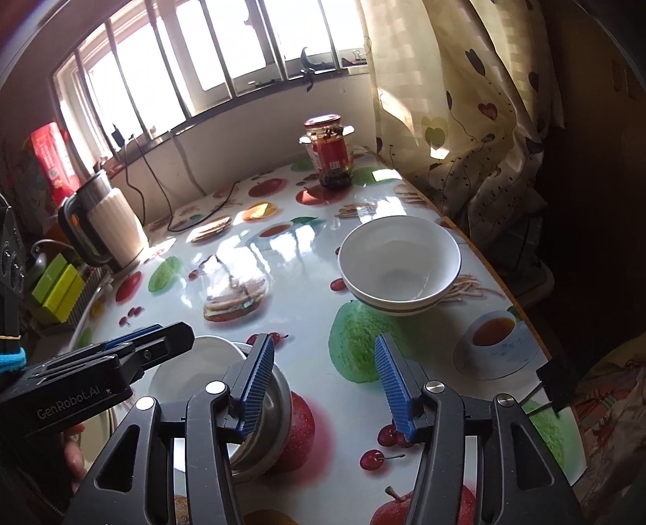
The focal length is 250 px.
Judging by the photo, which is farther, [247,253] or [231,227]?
[231,227]

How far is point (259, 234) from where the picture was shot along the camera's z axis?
0.40 m

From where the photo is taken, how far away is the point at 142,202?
59.2 centimetres

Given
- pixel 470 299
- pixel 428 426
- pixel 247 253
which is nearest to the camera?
pixel 428 426

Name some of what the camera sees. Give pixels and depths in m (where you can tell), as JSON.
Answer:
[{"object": "curtain", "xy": [456, 105], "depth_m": 0.399}, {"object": "grey plate", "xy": [275, 408], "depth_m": 0.162}, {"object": "white plate", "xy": [190, 372], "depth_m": 0.175}, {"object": "red-labelled jar", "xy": [331, 154], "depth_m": 0.393}, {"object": "kettle", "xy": [105, 226]}]

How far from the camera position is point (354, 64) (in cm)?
48.3

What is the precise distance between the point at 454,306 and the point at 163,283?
0.44 m

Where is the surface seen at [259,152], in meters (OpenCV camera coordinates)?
(-0.170, -0.330, 0.600)

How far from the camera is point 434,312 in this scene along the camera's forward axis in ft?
0.75

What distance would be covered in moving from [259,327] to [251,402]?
199 millimetres

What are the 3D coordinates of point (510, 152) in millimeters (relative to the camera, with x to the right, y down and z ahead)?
(407, -266, 375)

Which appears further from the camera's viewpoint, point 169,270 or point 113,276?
point 113,276

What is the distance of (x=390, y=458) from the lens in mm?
148

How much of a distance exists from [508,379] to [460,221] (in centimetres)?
42.1

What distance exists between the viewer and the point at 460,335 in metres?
0.20

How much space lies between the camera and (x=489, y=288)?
8.85 inches

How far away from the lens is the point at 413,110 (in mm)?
421

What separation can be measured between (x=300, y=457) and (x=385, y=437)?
0.07 m
